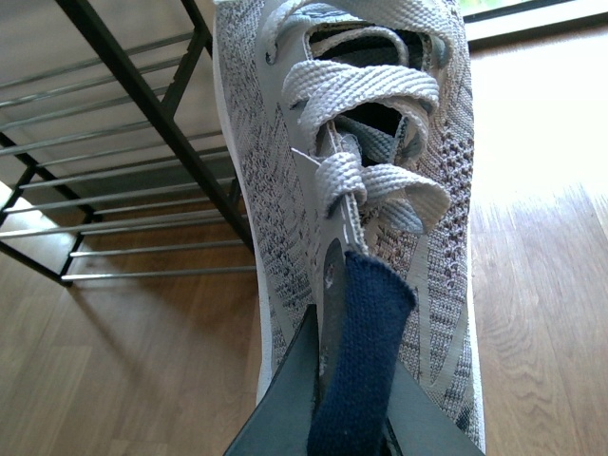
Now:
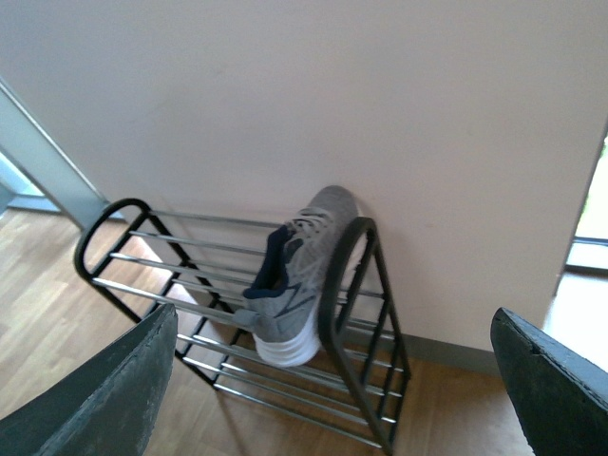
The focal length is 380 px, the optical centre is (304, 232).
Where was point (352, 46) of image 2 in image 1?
out of view
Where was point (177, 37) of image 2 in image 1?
out of view
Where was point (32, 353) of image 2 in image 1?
out of view
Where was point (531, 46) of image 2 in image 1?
out of view
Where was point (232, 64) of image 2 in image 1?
out of view
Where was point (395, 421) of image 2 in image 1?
hidden
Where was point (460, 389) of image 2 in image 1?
hidden
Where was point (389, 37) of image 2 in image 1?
out of view
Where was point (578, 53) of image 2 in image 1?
out of view
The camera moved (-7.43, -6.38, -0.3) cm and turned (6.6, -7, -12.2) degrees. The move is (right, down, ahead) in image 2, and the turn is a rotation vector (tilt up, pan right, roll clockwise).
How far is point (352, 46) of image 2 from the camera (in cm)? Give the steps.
In image 1: out of view, so can't triangulate
Depth by eye ≈ 39.0 cm
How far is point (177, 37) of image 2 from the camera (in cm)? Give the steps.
In image 1: out of view, so can't triangulate
Depth by eye ≈ 45.3 cm
